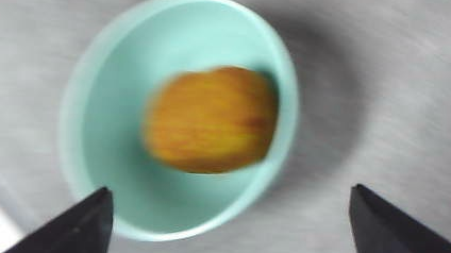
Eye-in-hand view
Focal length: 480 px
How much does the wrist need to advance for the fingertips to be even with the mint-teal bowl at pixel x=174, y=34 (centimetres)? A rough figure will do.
Around 16 cm forward.
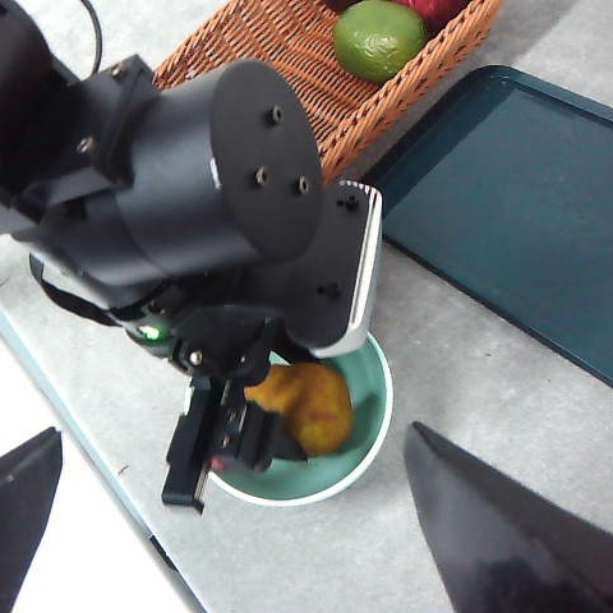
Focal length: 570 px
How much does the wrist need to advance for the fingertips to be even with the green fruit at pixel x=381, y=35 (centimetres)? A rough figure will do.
Around 35 cm forward.
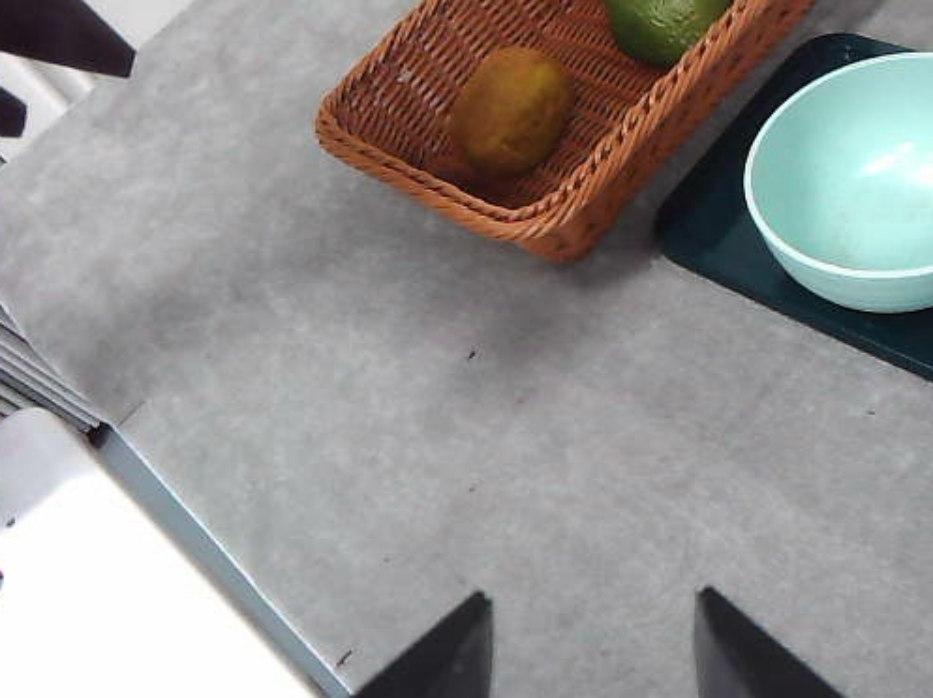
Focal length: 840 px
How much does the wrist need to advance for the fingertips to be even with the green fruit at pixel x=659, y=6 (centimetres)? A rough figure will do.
Around 38 cm forward.
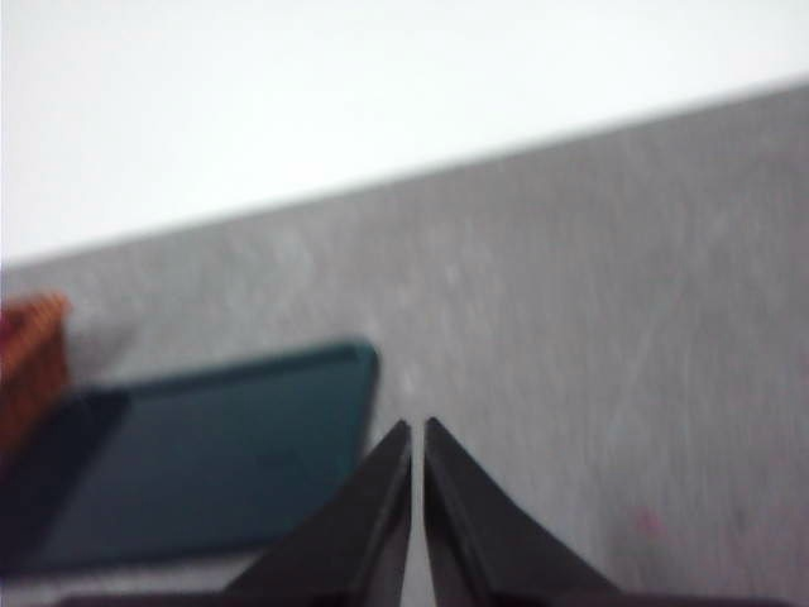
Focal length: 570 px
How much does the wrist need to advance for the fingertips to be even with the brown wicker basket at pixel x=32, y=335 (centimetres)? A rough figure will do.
Around 30 cm forward.
